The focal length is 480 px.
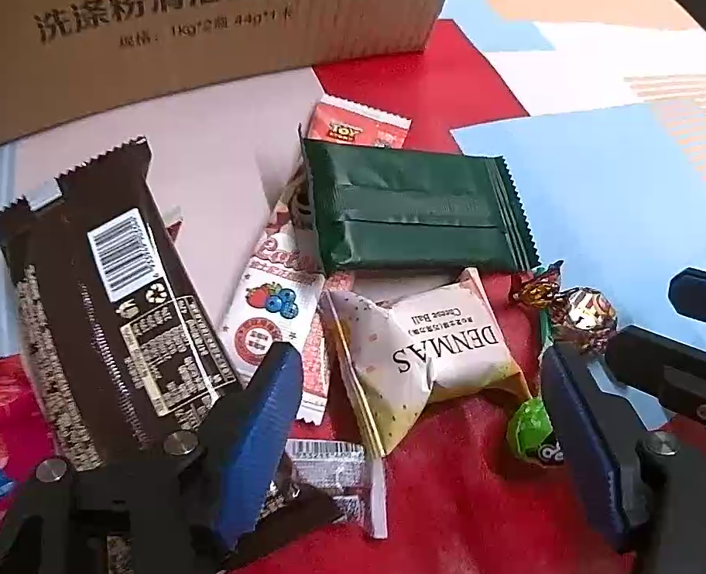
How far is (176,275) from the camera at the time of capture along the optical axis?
0.12 meters

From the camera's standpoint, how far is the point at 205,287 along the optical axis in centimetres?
15.6

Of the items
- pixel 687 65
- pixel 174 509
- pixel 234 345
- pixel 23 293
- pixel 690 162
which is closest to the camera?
pixel 174 509

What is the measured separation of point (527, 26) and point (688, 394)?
0.824 ft

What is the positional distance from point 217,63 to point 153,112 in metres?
0.03

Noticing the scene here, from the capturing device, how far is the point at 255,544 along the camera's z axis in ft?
0.32

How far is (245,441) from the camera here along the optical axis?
8.3 centimetres

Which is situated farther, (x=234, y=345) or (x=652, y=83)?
(x=652, y=83)

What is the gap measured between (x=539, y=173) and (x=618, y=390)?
0.10m

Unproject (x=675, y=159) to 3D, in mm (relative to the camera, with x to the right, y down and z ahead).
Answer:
(186, -71, 223)

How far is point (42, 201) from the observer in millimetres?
125

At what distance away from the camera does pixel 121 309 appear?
0.11m

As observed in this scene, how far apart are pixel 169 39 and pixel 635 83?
0.907ft

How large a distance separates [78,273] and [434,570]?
13.2cm

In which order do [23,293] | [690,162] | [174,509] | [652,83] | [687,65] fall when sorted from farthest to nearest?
1. [687,65]
2. [652,83]
3. [690,162]
4. [23,293]
5. [174,509]

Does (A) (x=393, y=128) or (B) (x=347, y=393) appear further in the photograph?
(A) (x=393, y=128)

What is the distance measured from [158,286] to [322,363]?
54 millimetres

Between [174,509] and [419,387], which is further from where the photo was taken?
[419,387]

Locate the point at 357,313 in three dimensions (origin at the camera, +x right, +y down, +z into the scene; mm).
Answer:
(1, 7, 134)

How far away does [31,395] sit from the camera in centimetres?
10.2

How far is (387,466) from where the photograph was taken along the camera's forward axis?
139 mm

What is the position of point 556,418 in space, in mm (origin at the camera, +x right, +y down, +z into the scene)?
(45, 31, 98)

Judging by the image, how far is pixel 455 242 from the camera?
0.16m
